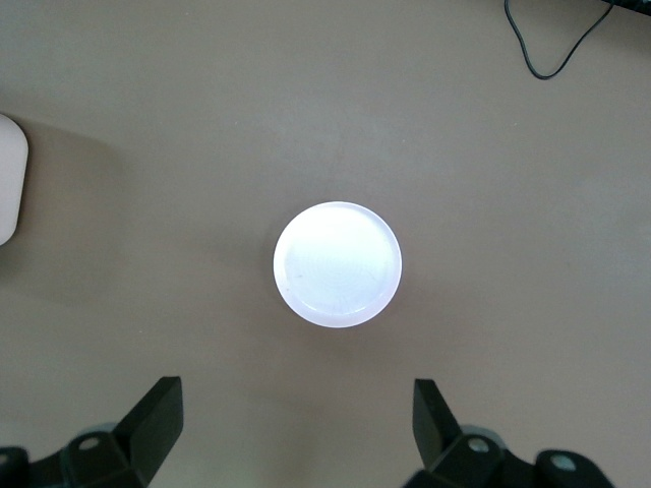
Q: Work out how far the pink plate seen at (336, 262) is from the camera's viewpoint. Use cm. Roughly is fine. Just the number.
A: 59
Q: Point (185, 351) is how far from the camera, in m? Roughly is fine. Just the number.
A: 0.61
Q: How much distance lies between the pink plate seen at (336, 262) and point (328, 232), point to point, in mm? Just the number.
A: 47
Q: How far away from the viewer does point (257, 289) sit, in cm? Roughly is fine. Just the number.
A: 60
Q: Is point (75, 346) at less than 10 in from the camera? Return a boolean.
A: false
